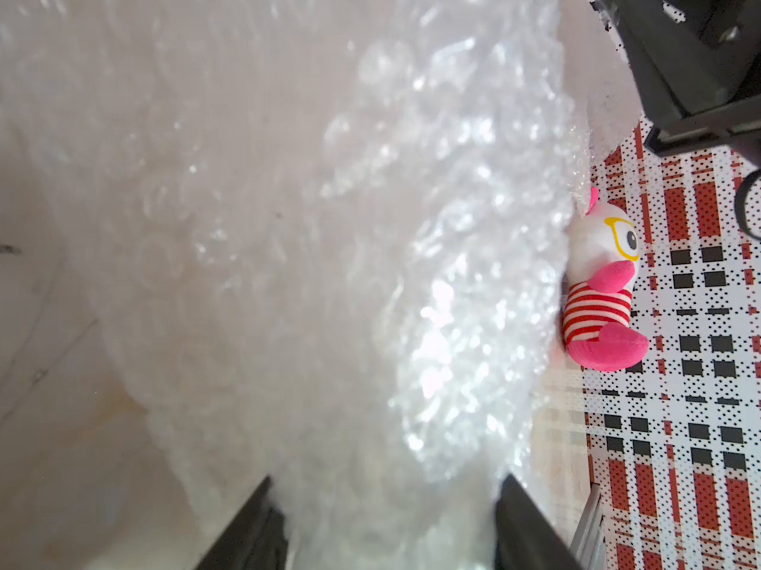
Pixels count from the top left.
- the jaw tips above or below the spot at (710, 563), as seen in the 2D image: above
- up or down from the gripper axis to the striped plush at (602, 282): down
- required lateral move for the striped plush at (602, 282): right
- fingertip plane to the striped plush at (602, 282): 31.8 cm
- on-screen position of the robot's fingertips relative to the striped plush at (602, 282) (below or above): below
